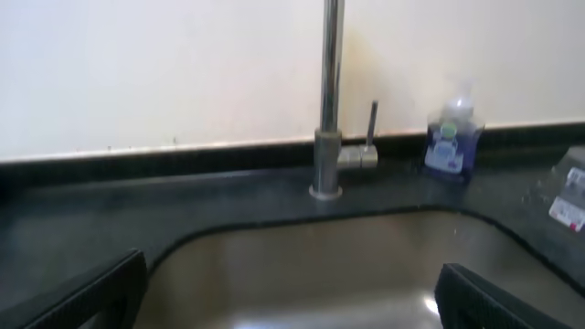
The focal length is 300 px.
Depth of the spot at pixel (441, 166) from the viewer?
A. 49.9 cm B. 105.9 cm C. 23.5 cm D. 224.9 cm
A.
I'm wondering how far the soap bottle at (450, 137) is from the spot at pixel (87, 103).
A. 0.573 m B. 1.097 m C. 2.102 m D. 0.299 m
A.
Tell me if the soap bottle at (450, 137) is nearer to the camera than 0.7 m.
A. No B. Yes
B.
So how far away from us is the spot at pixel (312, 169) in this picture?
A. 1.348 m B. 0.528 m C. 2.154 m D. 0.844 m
B.
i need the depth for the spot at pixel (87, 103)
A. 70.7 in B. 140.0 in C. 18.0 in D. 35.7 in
C.
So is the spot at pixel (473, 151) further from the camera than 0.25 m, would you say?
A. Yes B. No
A.
